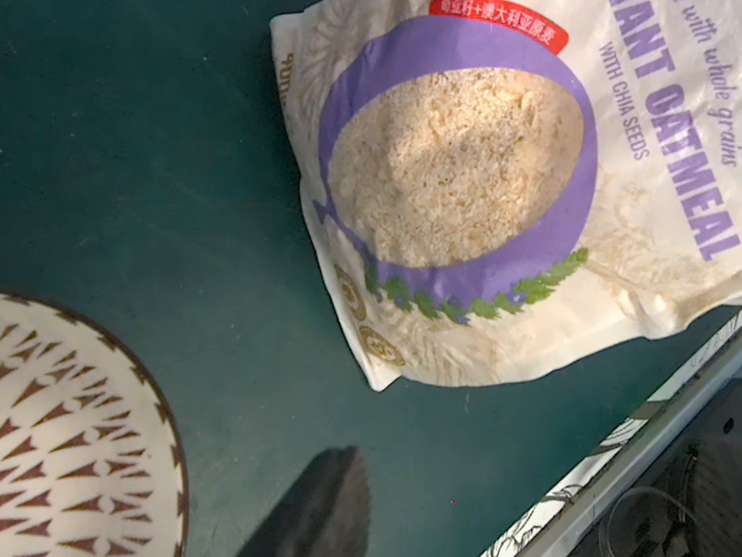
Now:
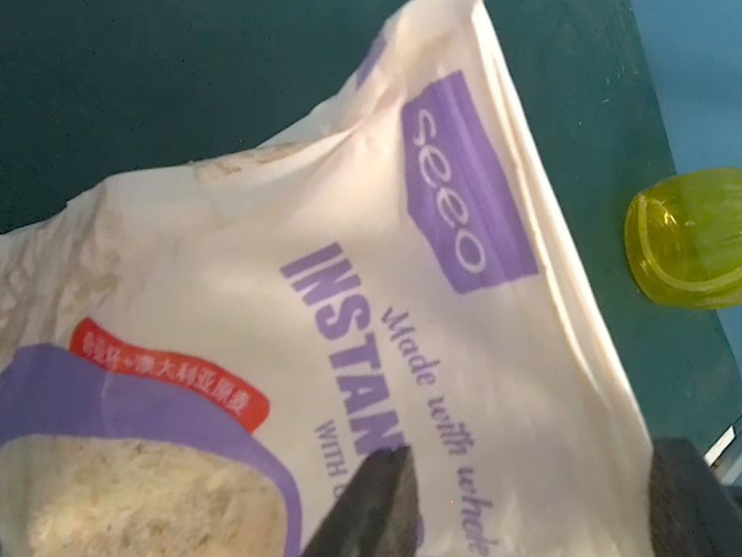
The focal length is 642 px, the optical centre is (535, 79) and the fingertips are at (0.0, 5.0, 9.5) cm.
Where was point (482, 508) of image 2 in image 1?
[724, 70]
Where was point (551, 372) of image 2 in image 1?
out of view
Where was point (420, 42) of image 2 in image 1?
out of view
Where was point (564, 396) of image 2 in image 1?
out of view
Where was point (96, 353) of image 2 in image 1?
[453, 8]
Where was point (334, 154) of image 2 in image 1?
out of view
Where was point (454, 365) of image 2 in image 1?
out of view
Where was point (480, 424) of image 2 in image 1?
[720, 17]
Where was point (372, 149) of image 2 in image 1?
out of view
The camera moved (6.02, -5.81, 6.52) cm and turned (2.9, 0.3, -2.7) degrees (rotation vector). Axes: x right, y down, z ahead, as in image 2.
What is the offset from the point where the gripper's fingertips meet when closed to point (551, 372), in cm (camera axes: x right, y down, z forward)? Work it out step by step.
Same point in image 1: out of view, so can't triangulate
Depth ~ 10.5 cm
Right of the camera ~ 0.3 cm
Down from the camera ~ 4.5 cm
From the fingertips = (right, down, depth) - fingertips = (0.3, 4.5, 10.5) - (0.0, 5.0, 9.5) = (0.3, -0.5, 1.0) cm
Between the fingers? maybe
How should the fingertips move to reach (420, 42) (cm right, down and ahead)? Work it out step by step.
Same point in image 1: out of view, so can't triangulate
Depth ~ 11.7 cm
Right of the camera = (x - centre x) * depth / focal length = (420 - 535) * 11.7 / 642 = -2.1 cm
Down from the camera = (y - centre y) * depth / focal length = (42 - 79) * 11.7 / 642 = -0.7 cm
From the fingertips = (right, down, depth) - fingertips = (-2.1, -0.7, 11.7) - (0.0, 5.0, 9.5) = (-2.1, -5.7, 2.2) cm
Between the fingers? no
